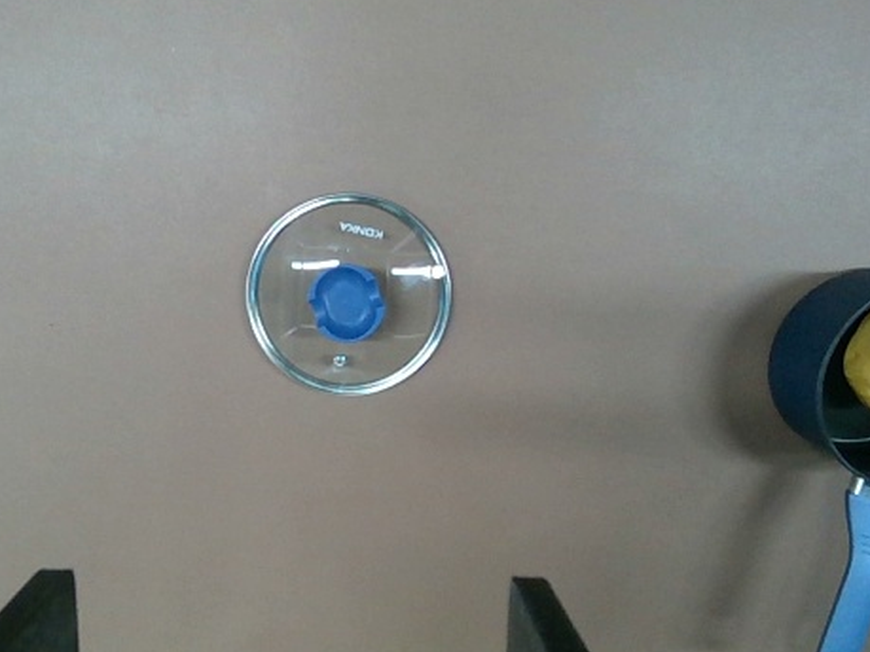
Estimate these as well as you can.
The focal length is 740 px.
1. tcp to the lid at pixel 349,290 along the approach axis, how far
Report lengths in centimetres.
Around 41.5 centimetres forward.
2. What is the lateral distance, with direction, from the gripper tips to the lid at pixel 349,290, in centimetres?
Looks like 1.7 centimetres right.
